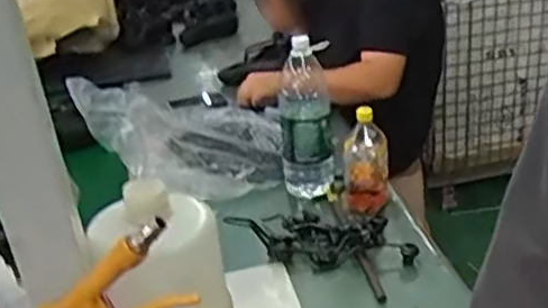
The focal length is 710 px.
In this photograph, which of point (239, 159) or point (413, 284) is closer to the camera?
point (413, 284)

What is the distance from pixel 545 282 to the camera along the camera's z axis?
12.06 inches

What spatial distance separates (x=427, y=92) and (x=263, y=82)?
1.591 ft

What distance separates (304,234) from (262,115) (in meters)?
0.473

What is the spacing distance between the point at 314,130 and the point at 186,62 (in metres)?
0.988

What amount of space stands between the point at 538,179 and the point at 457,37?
217.5cm

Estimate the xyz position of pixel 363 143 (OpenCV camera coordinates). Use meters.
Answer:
(0.170, -0.020, 1.353)

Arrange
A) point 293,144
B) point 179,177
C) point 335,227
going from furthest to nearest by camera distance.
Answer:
1. point 179,177
2. point 293,144
3. point 335,227

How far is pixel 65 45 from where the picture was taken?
2294mm

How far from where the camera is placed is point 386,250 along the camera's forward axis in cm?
124.5

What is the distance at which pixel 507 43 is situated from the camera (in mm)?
2452

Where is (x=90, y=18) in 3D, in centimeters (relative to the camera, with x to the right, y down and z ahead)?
(-52.9, -39.4, 232.4)

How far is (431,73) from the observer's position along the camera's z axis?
202.7 cm

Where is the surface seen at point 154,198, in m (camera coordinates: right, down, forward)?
(-0.086, 0.034, 0.555)

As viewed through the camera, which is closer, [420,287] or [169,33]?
[420,287]

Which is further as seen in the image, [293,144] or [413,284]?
[293,144]

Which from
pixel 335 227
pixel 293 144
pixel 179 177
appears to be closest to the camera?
pixel 335 227

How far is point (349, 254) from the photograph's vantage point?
4.067 ft

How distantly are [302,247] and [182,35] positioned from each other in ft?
4.616

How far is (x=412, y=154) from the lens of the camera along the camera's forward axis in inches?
79.69

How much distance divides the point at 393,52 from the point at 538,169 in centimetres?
157.4

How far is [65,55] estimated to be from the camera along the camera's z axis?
91.30 inches

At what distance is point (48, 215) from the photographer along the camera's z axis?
0.538 metres
